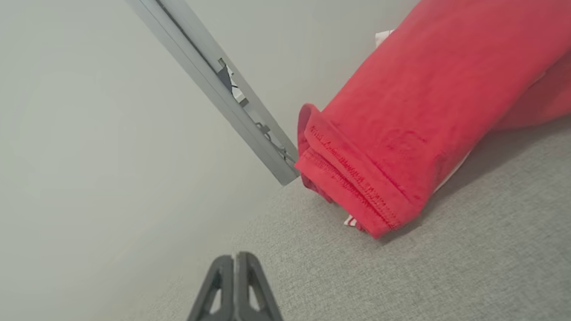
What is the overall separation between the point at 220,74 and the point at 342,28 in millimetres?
216

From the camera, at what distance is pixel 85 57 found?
61.5 centimetres

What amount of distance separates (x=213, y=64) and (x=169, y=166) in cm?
21.3

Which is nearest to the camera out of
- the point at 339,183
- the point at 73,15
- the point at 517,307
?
the point at 517,307

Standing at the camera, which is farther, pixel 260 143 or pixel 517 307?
pixel 260 143

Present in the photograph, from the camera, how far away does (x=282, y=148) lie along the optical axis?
72.7cm

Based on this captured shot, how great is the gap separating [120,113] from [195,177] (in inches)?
7.31

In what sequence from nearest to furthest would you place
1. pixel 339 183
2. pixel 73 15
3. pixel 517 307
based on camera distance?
pixel 517 307
pixel 339 183
pixel 73 15

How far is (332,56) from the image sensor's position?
67.1 cm

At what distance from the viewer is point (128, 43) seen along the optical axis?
0.616 metres

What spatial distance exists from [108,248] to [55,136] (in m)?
0.273

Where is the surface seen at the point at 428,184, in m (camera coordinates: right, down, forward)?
(0.083, 0.015, 0.231)

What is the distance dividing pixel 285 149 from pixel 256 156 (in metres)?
0.057

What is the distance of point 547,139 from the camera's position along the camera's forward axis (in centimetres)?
23.1

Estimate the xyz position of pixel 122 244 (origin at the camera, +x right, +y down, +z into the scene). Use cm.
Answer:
(-36.2, 18.7, 76.7)

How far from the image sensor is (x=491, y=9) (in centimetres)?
24.1

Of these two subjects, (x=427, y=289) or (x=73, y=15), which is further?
(x=73, y=15)

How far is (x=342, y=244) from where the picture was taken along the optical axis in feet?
0.913

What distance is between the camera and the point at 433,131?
0.236 meters

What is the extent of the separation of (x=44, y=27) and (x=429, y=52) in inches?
24.14

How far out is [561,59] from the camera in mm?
223

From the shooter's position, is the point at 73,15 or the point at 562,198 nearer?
the point at 562,198

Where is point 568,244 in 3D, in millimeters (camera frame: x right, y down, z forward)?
(126, 38, 177)
